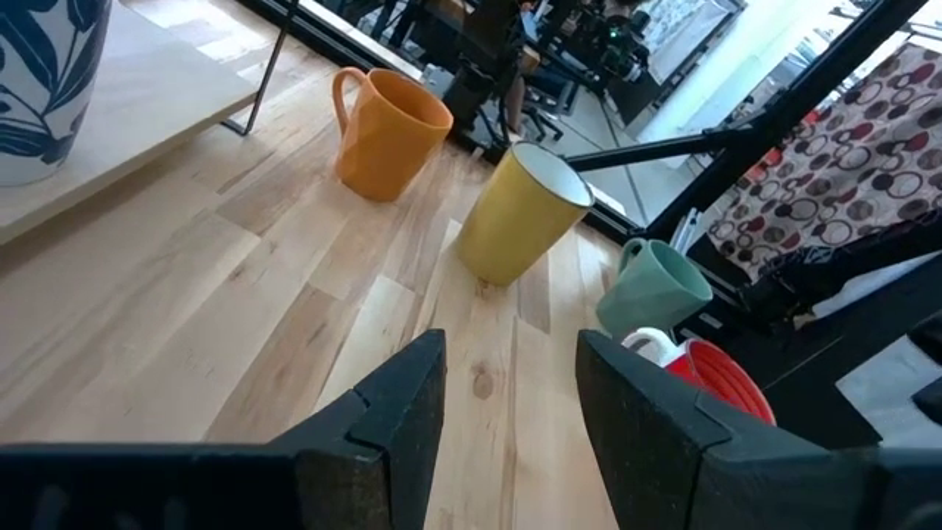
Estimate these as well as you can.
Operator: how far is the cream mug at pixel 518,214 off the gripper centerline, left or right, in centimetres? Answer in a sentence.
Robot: The left-right offset of the cream mug at pixel 518,214 with respect to the end effector is 2.8 centimetres to the right.
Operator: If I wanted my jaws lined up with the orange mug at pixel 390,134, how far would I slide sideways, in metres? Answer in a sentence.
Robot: The side offset from the fingertips to the orange mug at pixel 390,134 works out to 0.084 metres to the left.
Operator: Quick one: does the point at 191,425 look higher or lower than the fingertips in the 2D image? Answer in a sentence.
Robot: In the 2D image, the point at 191,425 appears lower than the fingertips.
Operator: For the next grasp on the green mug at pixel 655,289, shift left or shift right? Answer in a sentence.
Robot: In this image, the green mug at pixel 655,289 sits on the gripper's right.
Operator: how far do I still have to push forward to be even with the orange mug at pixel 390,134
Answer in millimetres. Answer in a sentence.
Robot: The axial distance from the jaws to the orange mug at pixel 390,134 is 336 millimetres.
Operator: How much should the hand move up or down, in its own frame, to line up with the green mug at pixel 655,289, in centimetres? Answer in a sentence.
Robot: The gripper's vertical error to the green mug at pixel 655,289, expressed in its own frame, is 13.2 centimetres down.
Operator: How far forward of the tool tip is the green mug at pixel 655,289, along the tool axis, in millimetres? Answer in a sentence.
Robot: Ignoring sideways offset, the green mug at pixel 655,289 is ahead of the fingertips along the tool axis by 362 millimetres.
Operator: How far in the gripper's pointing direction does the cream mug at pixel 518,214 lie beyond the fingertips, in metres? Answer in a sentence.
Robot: The remaining forward travel before the fingers are even with the cream mug at pixel 518,214 is 0.320 metres.
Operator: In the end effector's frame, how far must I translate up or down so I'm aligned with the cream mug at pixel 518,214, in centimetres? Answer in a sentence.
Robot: In the gripper frame, the vertical correction needed to align with the cream mug at pixel 518,214 is 4.3 centimetres down.
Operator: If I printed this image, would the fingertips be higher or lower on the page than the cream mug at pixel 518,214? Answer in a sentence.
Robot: The fingertips are lower in the image.
